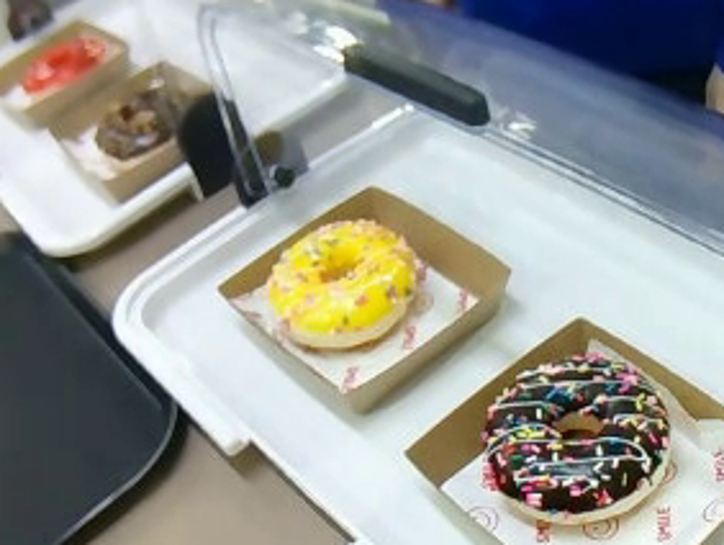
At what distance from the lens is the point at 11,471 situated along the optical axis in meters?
0.57

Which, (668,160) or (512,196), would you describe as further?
(512,196)

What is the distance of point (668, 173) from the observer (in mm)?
341

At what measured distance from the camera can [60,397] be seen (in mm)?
607

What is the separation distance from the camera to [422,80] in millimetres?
399

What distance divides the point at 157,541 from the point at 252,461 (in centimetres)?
7.2

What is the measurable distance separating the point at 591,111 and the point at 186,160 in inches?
17.80

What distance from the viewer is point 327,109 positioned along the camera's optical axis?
677mm

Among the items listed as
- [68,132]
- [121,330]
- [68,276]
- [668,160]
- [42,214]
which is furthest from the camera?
[68,132]

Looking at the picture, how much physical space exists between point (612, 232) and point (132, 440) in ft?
1.10

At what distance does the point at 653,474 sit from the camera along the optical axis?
417 mm

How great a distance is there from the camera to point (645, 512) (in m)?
0.43

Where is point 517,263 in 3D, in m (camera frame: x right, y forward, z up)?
(0.100, 0.594, 0.006)

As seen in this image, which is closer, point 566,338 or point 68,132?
point 566,338

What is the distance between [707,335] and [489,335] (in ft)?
0.43

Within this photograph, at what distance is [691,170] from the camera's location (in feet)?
1.12

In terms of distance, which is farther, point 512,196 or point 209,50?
point 512,196

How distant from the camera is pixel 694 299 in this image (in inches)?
21.13

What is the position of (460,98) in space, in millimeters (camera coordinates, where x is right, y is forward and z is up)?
(40, 383, 73)

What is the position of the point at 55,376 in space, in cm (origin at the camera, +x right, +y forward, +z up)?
(-21.5, 62.2, -6.7)

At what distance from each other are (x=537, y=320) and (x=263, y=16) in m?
0.24

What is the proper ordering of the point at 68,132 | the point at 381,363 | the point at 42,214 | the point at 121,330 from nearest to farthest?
1. the point at 381,363
2. the point at 121,330
3. the point at 42,214
4. the point at 68,132

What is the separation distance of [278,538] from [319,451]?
5.6cm
